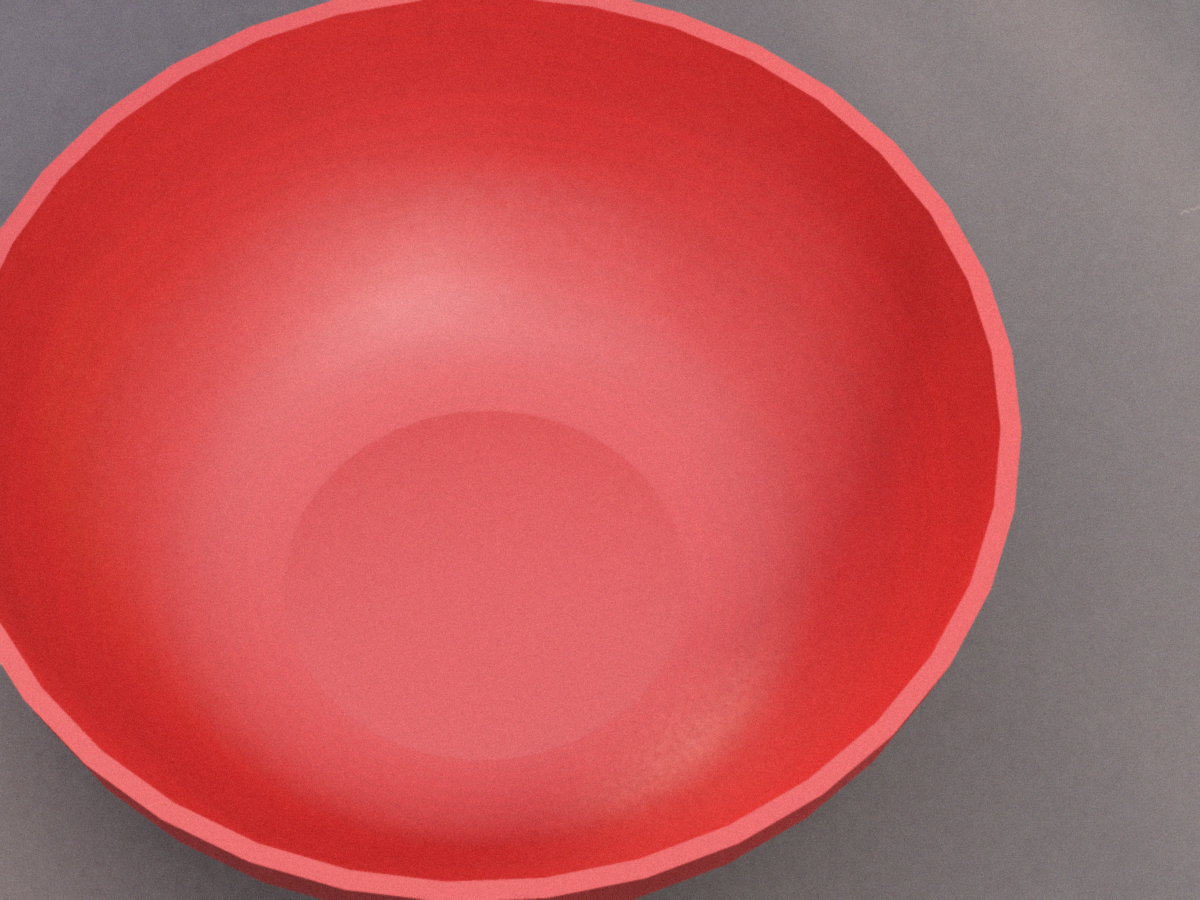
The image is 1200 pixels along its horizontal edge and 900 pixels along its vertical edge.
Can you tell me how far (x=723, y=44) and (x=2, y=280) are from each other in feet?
0.385

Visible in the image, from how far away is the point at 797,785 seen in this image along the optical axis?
568mm

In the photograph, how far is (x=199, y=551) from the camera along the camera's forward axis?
2.020 ft

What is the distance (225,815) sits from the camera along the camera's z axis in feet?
1.881

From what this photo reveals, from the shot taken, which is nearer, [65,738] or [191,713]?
[65,738]

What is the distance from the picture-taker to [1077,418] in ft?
2.095

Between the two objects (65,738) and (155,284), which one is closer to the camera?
(65,738)

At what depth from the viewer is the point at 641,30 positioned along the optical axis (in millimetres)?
614

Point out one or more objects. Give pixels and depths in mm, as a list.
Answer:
- bowl [490, 448]: 630 mm

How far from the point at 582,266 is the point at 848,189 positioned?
0.166 feet

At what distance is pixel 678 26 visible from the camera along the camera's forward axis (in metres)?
0.611

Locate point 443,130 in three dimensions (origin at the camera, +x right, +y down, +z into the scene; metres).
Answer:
(-0.025, -0.051, 0.629)

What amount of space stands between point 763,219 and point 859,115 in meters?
0.028

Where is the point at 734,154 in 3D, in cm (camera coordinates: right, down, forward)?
(2.1, -4.7, 62.0)

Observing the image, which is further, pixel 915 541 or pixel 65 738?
pixel 915 541

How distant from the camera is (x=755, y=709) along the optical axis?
598 millimetres

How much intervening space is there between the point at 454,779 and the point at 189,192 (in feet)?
0.336

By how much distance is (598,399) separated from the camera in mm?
634
